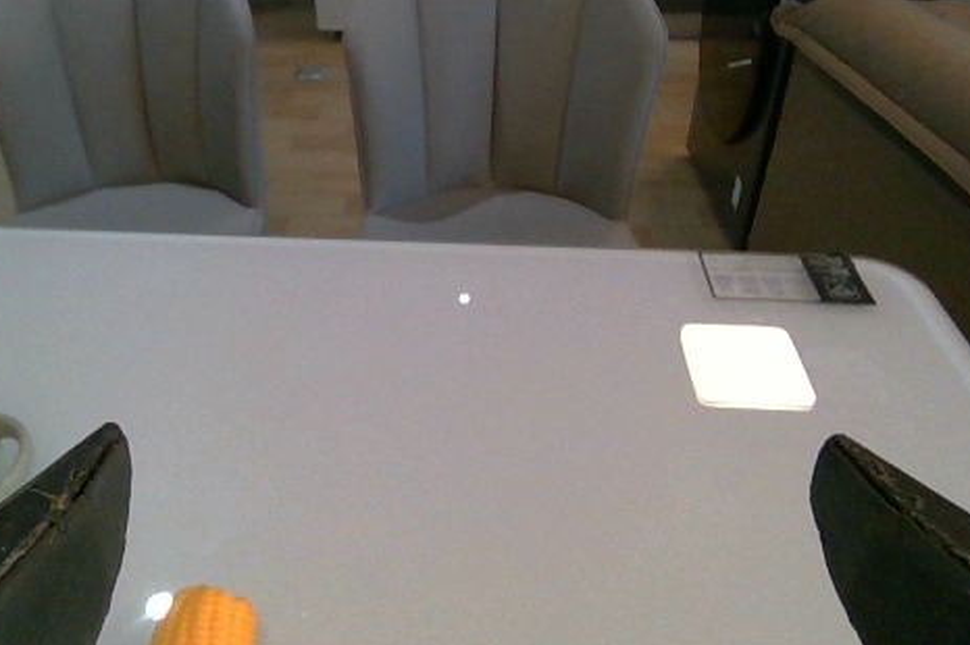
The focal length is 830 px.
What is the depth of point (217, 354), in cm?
67.3
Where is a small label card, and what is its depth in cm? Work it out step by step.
Pixel: (737, 275)
Edge pixels: (706, 276), (860, 279)
Size in pixels = √((860 - 706)² + (279 - 276)²) = 154 px
Physical size ≈ 13.9 cm
Depth = focal length · physical size / size in pixels = 830 · 13.9 / 154 = 74.9 cm
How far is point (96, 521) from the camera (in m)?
0.090
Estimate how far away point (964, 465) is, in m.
0.566
